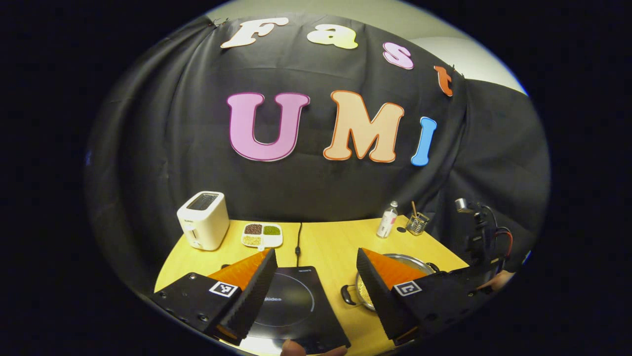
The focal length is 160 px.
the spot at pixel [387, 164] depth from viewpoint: 660 millimetres
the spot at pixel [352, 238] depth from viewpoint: 607 millimetres
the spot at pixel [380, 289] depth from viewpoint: 72 millimetres
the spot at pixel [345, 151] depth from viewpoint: 600 millimetres
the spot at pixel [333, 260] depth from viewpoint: 475 millimetres
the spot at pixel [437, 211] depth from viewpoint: 870 millimetres
